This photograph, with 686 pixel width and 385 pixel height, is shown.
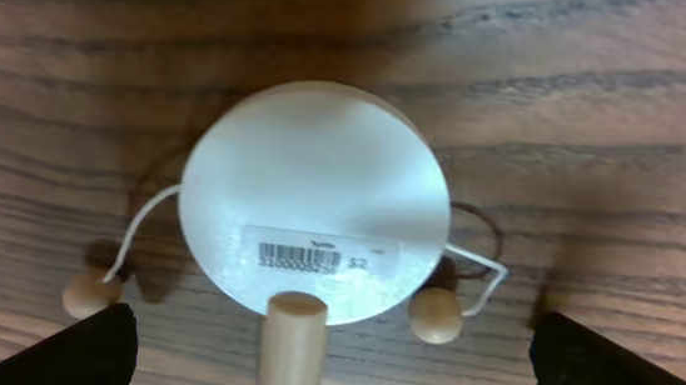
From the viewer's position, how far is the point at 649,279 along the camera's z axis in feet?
0.306

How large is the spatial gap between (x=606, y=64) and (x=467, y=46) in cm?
2.4

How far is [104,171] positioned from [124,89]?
0.021m

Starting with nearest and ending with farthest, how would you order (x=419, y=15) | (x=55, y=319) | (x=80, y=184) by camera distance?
(x=419, y=15), (x=80, y=184), (x=55, y=319)

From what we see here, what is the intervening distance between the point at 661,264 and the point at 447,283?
47 mm

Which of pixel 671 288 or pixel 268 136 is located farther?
pixel 671 288

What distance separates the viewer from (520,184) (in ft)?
0.271

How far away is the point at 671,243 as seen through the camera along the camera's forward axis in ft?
0.289

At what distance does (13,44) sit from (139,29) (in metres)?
0.025

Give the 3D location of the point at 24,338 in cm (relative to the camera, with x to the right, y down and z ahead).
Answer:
(-9.3, 4.3, 11.8)

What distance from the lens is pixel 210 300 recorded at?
0.105m

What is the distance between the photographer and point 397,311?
0.104m

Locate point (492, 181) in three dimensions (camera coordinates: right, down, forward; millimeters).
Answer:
(30, -2, 83)

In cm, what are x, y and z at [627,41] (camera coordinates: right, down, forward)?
(4.8, -2.5, 6.8)

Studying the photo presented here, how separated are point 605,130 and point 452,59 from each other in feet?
0.107

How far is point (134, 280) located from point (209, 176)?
4.8 cm

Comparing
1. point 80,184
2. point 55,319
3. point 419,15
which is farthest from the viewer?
point 55,319

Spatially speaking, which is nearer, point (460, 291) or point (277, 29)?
point (277, 29)

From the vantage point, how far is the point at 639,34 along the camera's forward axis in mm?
67

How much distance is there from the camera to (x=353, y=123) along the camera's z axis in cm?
6.9

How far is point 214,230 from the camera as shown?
0.080 metres

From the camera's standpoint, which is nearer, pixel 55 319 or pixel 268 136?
pixel 268 136

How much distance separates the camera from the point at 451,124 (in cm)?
7.7
